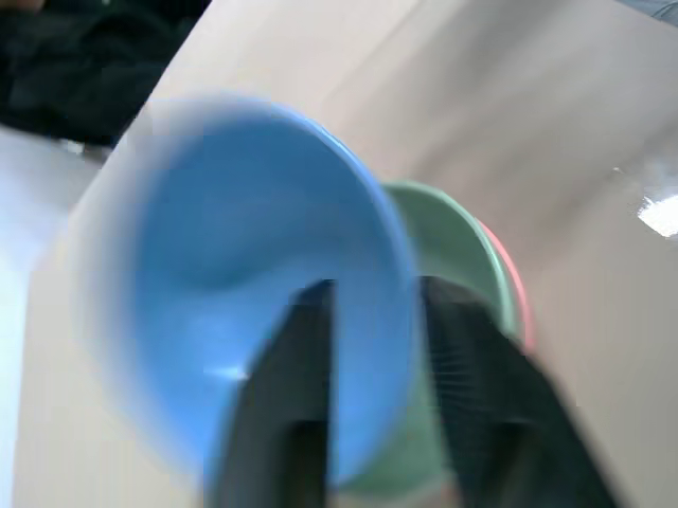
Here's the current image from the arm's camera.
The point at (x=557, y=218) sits 20 cm from the camera.
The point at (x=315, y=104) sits 36 cm from the camera.
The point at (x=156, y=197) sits 15 cm from the camera.
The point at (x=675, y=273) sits 17 cm from the camera.
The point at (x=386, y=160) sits 29 cm from the camera.
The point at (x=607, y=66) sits 21 cm from the camera.
